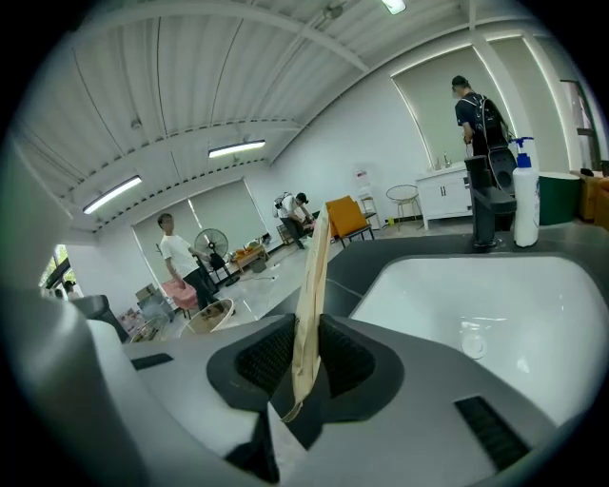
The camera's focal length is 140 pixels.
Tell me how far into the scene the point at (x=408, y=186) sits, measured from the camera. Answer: 213.6 cm
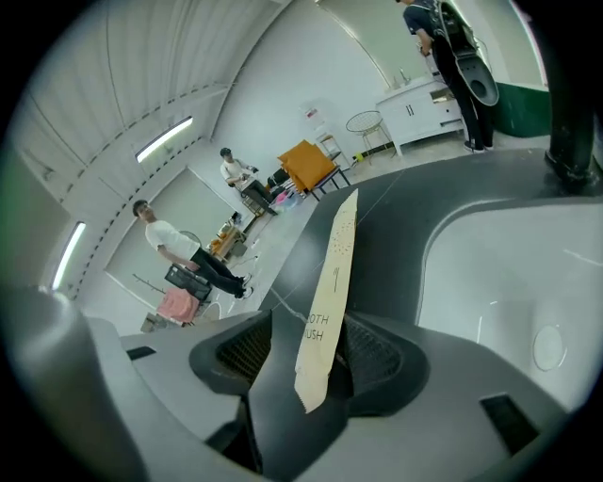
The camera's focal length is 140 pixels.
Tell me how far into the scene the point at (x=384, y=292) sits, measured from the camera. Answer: 11.8 cm
